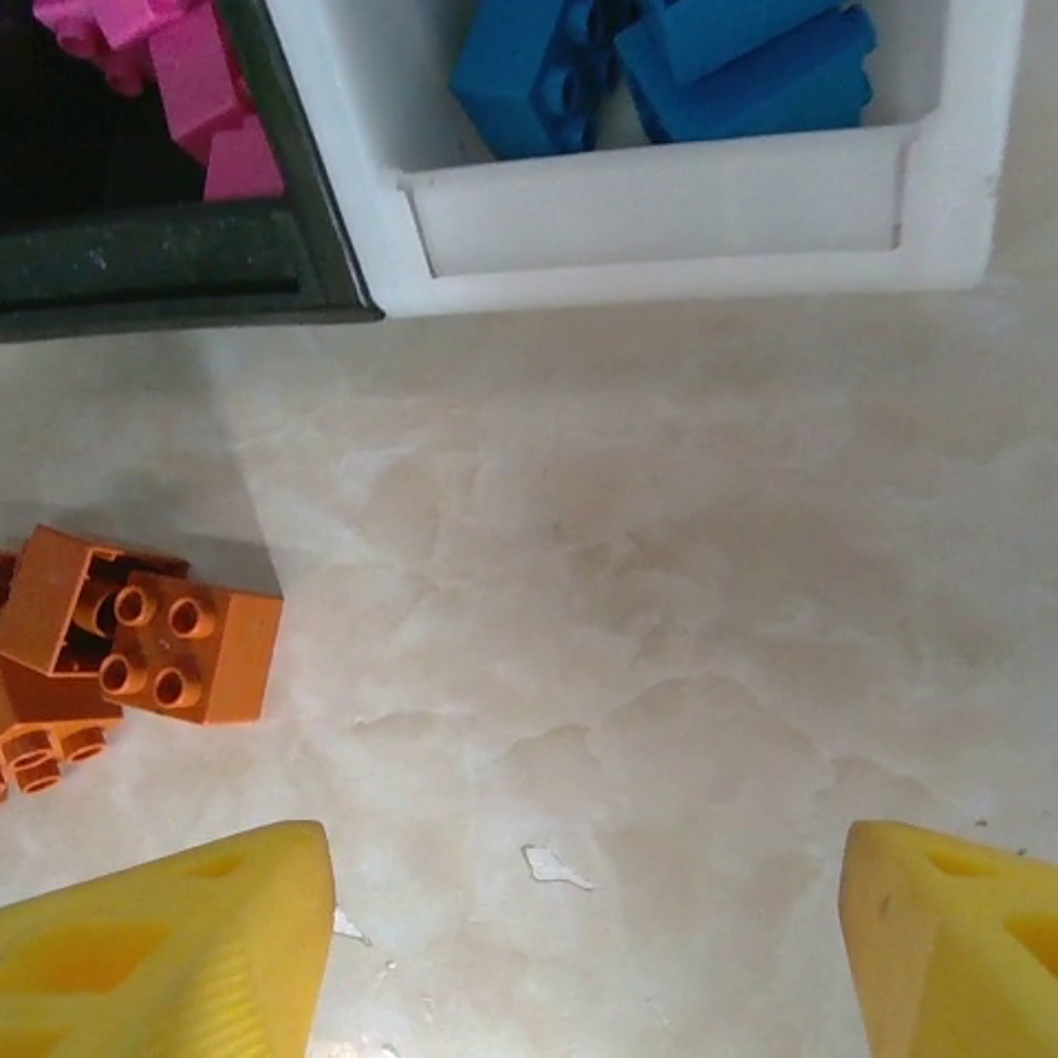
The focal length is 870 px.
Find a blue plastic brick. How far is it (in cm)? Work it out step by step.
Pixel: (805, 82)
Endpoints: (632, 86), (862, 68)
Size in the image = sqrt((862 - 632)**2 + (86 - 68)**2) = 231 px
Actual size ~ 4.4 cm
Depth = focal length * actual size / size in the image = 870 * 4.4 / 231 = 16.6 cm
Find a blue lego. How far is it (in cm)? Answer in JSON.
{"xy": [534, 71], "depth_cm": 17.7}
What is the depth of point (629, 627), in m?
0.19
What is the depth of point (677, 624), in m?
0.19
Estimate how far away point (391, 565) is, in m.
0.21
